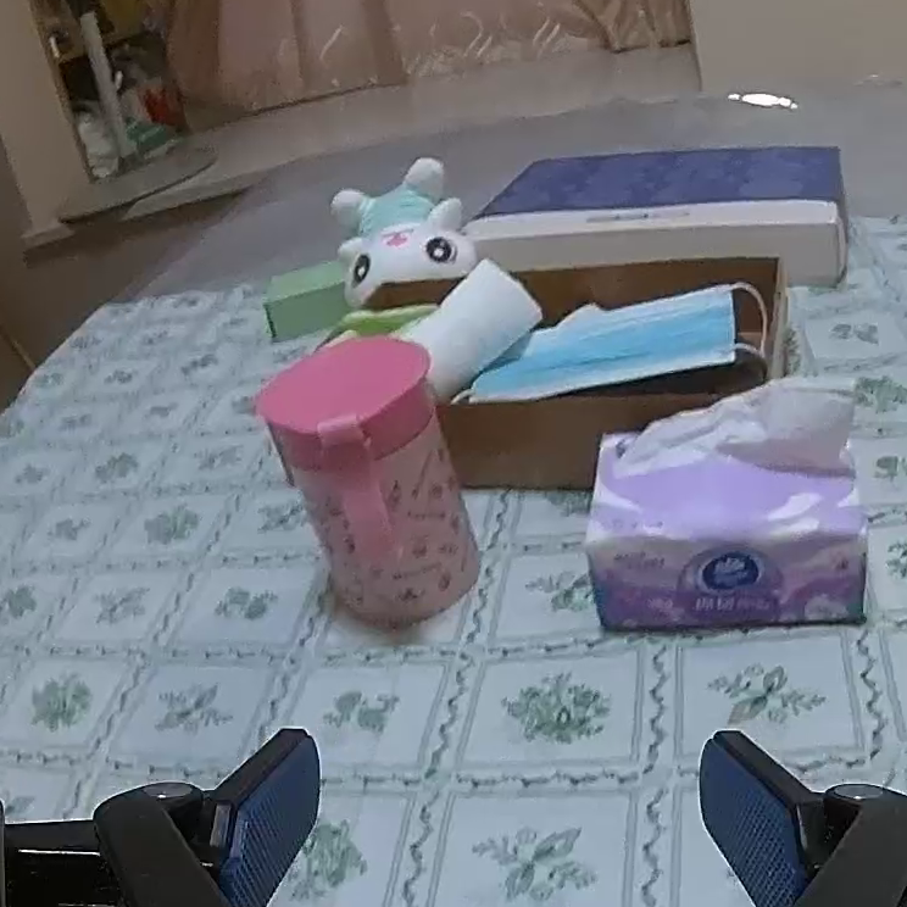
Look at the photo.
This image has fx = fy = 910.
Would pushing the blue face mask to the left, as seen from the camera, move it toward the pink lidded canister? -> Yes.
If the goal is to get the purple tissue pack nearer the photo's vertical midline, should I tap its left or right side? -> Right.
In top-left-origin pixel coordinates, is the y of the purple tissue pack minus the y of the white plush toy negative or positive? -> Positive.
If this photo were rotated a quarter turn clockwise, would the purple tissue pack end up above or below the white roll? -> Below.
Which side edge of the image does the blue face mask manage to be nearer to than the white plush toy, left or right? -> Right.
